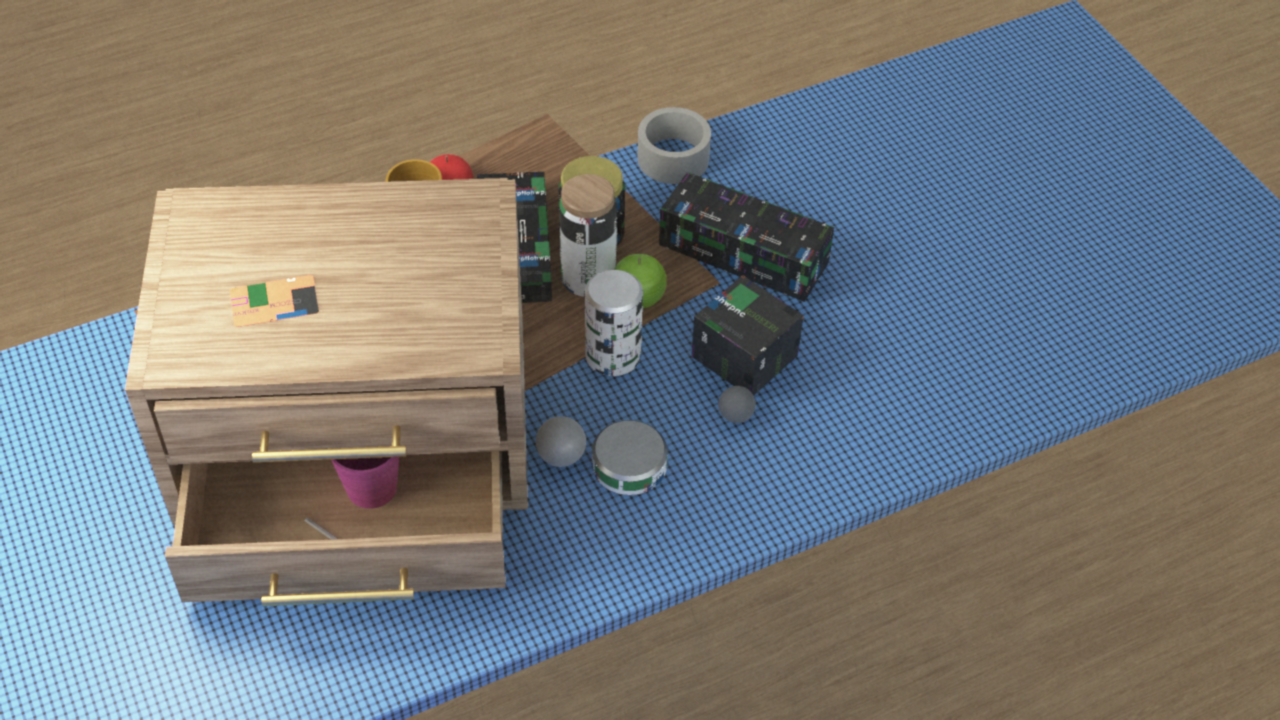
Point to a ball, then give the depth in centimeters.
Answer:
(560, 441), 185.5 centimeters

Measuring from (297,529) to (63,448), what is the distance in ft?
1.01

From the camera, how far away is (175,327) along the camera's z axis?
170.2 cm

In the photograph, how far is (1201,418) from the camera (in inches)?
122.67

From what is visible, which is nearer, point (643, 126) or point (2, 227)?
point (643, 126)

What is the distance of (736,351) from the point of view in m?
1.93

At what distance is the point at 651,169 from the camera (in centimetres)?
218.1

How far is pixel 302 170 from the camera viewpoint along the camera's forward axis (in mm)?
3484

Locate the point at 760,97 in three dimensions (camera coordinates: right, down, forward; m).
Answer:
(0.264, -0.574, 3.655)

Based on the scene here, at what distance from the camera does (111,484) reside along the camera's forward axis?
1.87m

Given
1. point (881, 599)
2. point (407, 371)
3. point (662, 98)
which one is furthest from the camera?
point (662, 98)

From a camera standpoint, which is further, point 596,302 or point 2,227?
point 2,227

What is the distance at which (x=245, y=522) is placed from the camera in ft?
5.95

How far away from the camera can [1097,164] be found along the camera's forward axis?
222.6cm

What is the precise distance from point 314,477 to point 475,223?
33.6cm

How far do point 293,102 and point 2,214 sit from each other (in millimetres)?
644

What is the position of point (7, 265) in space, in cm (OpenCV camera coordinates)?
(-124.9, -18.7, 329.9)

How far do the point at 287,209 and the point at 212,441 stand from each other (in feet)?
0.90
